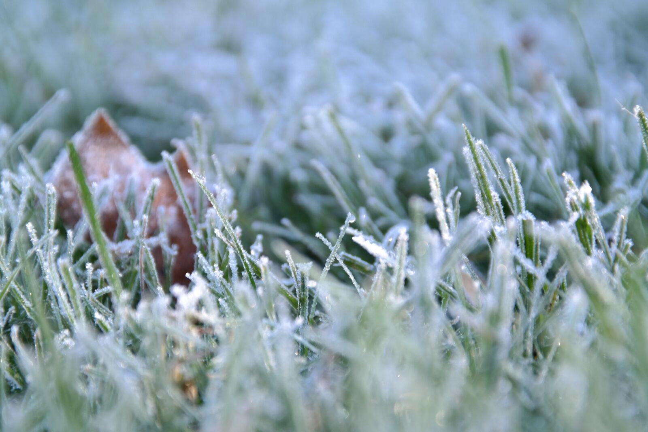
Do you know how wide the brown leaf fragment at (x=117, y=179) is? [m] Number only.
0.048
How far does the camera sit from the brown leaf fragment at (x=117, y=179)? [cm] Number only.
25.1
